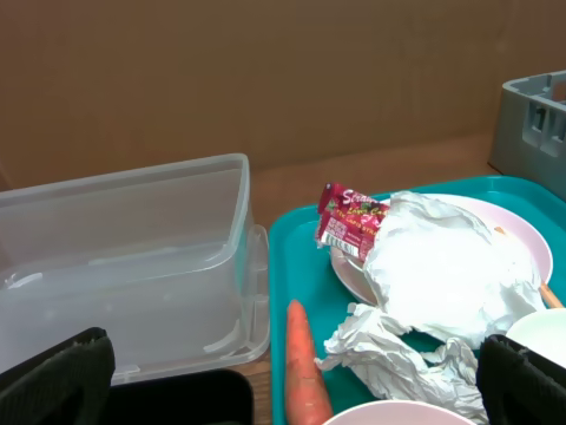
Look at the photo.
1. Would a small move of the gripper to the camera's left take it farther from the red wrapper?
Yes
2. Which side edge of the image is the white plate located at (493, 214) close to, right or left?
Right
